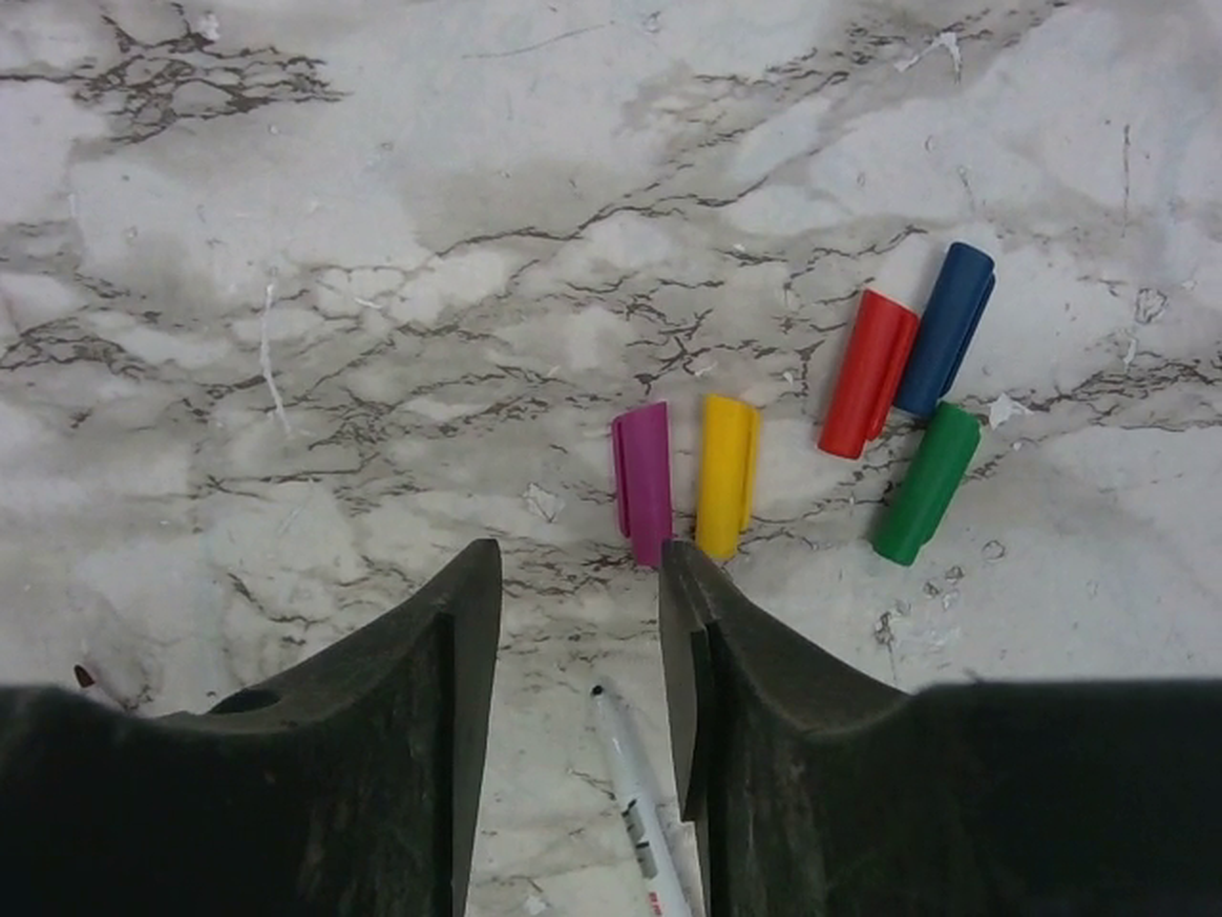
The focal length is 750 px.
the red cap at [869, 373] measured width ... 1.5 cm
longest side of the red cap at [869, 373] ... 4.0 cm
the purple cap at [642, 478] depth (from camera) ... 19.3 cm
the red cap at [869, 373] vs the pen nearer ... The red cap
